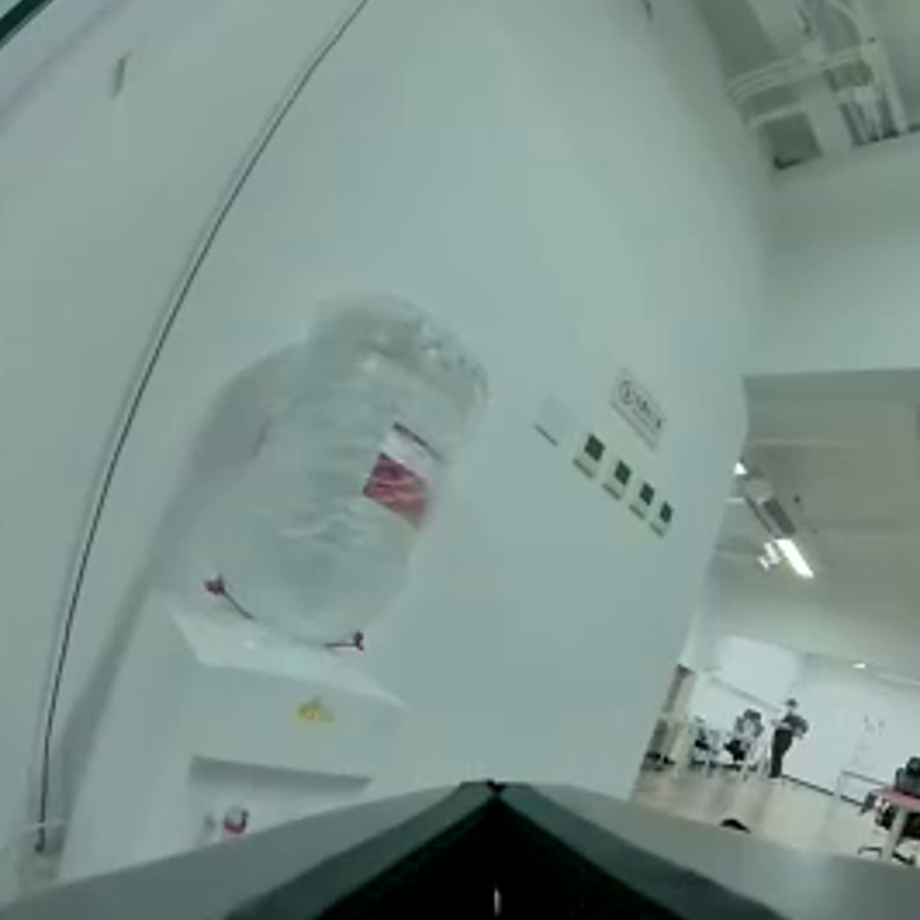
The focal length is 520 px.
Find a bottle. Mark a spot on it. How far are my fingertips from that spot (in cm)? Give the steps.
Where the fingertips would meet: pixel (533, 777), depth ≈ 11.0 cm
Bottle: pixel (382, 392), depth ≈ 60.3 cm
Ahead = object depth - fingertip depth = 60.3 - 11.0 = 49.3 cm
Right of the fingertips ≈ -14.5 cm
Down from the fingertips ≈ -22.6 cm
Distance = sqrt(ahead^2 + right^2 + down^2) = sqrt(49.3^2 + (-14.5)^2 + (-22.6)^2) = 56.1 cm
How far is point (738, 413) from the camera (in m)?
1.766
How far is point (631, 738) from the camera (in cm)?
155.8
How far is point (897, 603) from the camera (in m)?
4.829
